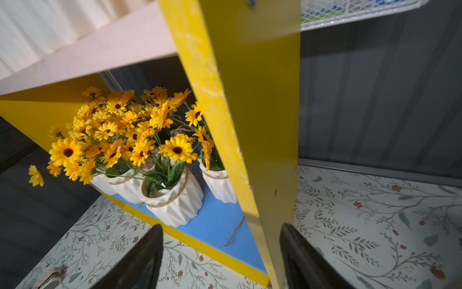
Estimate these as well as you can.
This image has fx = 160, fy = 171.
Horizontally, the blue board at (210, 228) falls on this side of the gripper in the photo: left
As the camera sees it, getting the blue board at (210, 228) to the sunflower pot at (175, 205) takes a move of 5 cm to the left, 4 cm up and 2 cm back.
